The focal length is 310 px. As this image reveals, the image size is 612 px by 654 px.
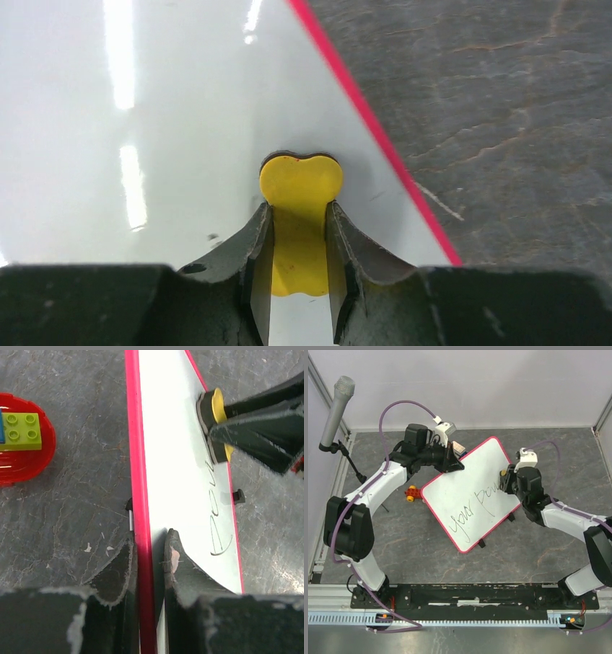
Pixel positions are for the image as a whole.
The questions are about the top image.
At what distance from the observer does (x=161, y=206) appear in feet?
0.490

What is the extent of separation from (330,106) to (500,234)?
17.2 cm

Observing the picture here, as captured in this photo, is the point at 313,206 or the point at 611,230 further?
the point at 611,230

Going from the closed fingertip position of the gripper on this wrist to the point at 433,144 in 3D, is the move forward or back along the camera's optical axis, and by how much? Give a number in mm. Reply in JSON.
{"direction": "forward", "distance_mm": 107}

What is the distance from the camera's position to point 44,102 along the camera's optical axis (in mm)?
127

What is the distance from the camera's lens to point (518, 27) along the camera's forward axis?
0.876 ft

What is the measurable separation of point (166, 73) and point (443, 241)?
215 mm

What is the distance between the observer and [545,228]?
22.1cm

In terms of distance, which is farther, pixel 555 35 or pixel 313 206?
pixel 555 35

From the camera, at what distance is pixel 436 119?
26.2 cm

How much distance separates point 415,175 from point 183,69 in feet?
0.629

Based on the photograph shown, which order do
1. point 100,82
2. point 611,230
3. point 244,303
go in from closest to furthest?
1. point 244,303
2. point 100,82
3. point 611,230

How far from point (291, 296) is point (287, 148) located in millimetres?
86

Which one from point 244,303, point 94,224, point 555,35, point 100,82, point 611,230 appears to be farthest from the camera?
point 555,35

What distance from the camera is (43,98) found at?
0.413ft

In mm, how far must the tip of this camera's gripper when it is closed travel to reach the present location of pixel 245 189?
29

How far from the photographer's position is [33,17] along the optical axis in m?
0.118

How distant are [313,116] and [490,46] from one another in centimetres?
21.4

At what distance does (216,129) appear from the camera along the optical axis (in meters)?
0.142

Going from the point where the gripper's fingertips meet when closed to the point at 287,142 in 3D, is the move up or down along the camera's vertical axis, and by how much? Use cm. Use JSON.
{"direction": "up", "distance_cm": 3.2}

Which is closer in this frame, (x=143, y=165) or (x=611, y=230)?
(x=143, y=165)

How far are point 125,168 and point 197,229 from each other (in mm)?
44

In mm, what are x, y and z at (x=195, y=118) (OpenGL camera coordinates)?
(-49, 25, -139)

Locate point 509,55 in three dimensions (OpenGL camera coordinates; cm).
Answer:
(17.4, 10.0, -26.2)

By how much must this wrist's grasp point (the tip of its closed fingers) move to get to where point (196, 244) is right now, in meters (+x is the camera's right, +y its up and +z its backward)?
(-0.053, -0.019, -0.008)

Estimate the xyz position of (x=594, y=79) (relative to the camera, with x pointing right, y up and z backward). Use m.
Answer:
(0.226, 0.074, -0.241)

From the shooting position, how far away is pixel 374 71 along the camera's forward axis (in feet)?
0.945
